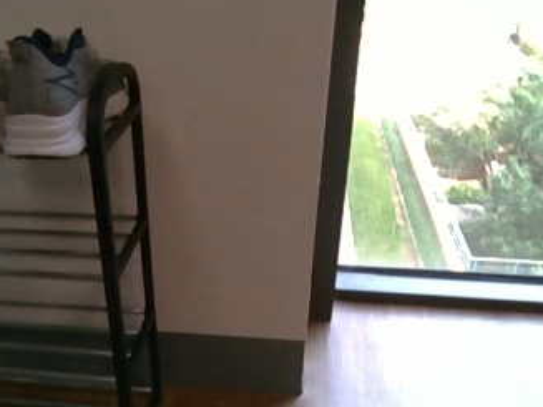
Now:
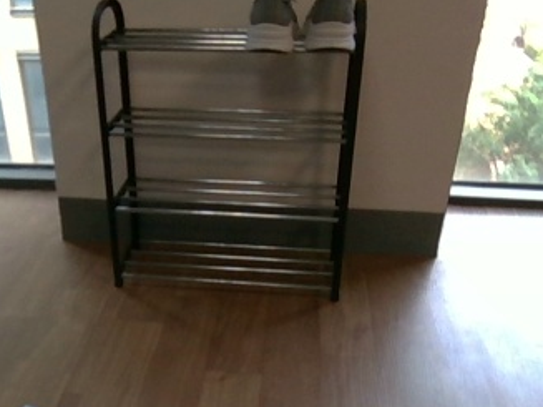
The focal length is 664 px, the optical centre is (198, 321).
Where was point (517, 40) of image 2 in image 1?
[512, 37]
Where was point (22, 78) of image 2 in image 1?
hidden
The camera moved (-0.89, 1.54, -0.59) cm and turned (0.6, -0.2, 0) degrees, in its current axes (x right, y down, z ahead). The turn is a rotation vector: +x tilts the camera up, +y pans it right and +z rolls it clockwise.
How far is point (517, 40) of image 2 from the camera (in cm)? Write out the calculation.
Match in image 1: (512, 37)
Lens distortion: small
With the camera's turn undone = (512, 37) rotated by (-0.6, 0.2, 0) degrees = (513, 45)
Shift in y = 45 - 40 = 5 px, too small to triangulate
Depth ~ 151.8 cm
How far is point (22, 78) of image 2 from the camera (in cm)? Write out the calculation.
Match in image 1: hidden, so can't triangulate
Depth ~ 181.5 cm
